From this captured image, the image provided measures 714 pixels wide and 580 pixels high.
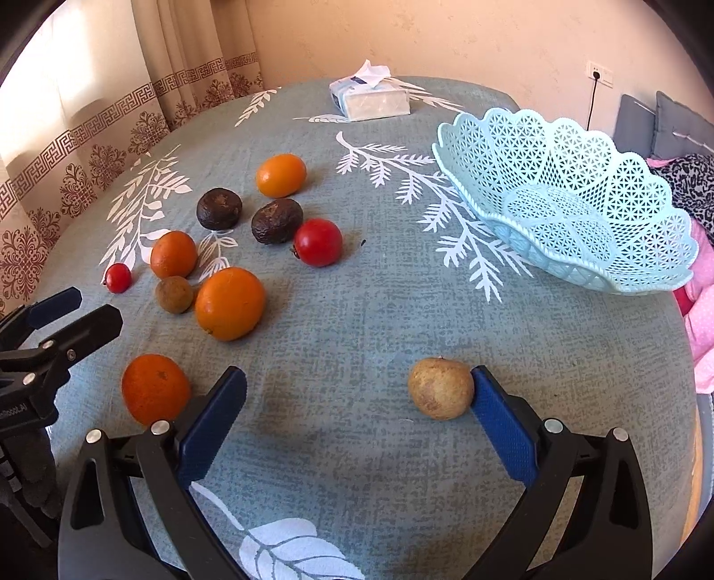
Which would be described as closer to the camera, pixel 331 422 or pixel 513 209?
pixel 331 422

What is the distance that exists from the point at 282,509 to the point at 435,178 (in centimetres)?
25.7

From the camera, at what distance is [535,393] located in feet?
0.343

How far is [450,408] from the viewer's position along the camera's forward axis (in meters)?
0.096

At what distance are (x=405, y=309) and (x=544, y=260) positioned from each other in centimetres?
7.6

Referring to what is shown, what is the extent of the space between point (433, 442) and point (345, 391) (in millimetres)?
45

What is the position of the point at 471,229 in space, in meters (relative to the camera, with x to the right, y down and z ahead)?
(0.083, -0.045, 0.178)

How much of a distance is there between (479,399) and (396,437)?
3.7cm

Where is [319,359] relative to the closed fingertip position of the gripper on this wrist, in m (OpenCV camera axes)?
(-0.018, -0.004, 0.002)

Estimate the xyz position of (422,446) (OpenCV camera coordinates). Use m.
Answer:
(0.029, 0.064, 0.099)

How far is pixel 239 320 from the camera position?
133 mm

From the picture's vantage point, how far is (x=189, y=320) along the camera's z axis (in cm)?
15.4

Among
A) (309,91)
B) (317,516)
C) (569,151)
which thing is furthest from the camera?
(309,91)

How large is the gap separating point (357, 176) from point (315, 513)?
24.5cm

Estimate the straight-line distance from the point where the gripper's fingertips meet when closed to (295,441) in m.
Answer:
0.045

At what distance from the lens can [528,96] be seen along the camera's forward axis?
0.772 m

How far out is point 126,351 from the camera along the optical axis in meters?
0.142

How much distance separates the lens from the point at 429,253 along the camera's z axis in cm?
16.7

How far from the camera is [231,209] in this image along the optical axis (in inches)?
7.92

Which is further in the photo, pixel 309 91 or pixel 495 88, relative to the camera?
pixel 495 88

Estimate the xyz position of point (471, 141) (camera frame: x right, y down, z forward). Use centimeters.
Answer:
(10.0, -13.0, 19.3)

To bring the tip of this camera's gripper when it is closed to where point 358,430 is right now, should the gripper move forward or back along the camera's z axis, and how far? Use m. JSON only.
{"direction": "back", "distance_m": 0.023}

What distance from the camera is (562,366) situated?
109 millimetres

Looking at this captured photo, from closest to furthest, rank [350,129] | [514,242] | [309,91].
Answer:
[514,242], [350,129], [309,91]

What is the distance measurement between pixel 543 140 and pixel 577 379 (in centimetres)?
22.3

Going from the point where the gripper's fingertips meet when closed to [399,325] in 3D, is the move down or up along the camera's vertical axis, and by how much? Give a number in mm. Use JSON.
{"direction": "up", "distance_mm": 20}

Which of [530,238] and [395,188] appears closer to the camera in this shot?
[530,238]
